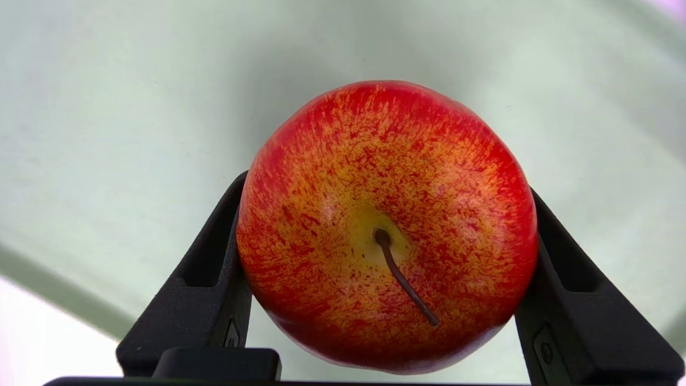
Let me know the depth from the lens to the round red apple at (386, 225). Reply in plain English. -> Somewhere near 7.5 cm.
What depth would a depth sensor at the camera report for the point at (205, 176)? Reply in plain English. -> Around 17.7 cm.
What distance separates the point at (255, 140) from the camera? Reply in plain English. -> Close to 17.3 cm.
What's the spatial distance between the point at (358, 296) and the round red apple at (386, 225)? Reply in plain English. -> Looks like 1.7 cm.
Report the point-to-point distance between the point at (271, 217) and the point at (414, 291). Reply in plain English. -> About 3.4 cm.
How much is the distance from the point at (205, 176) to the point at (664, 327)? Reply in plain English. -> It's about 25.1 cm.
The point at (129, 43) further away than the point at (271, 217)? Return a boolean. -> True
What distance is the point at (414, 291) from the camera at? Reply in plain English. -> About 7.2 cm from the camera.
